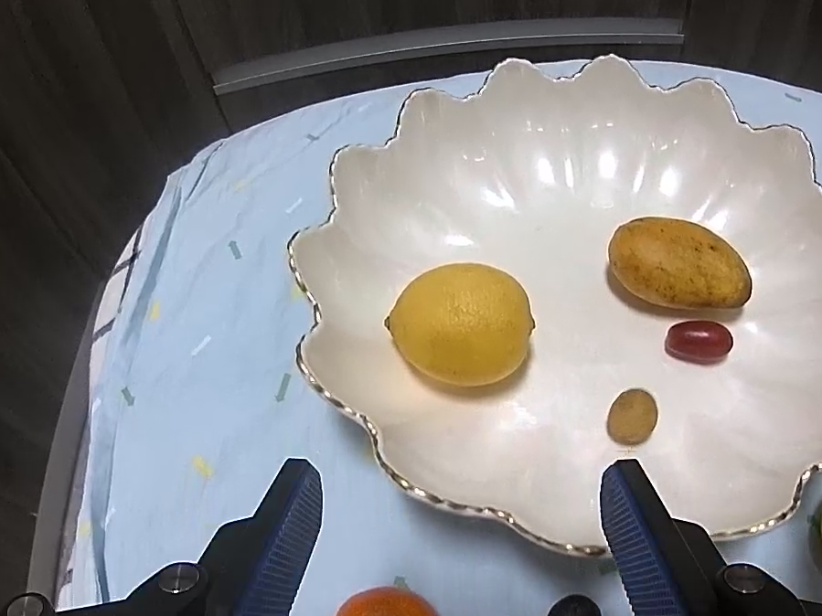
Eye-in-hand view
<question>Numbering them 1 and 2 from the left in this photo, which gets number 1, the brownish-yellow oval fruit at (662, 260) or the yellow lemon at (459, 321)?
Options: the yellow lemon | the brownish-yellow oval fruit</question>
<answer>the yellow lemon</answer>
<question>If the image is rotated 180 degrees, which side of the brownish-yellow oval fruit at (662, 260) does the yellow lemon end up on: right or left?
Options: left | right</question>
<answer>right</answer>
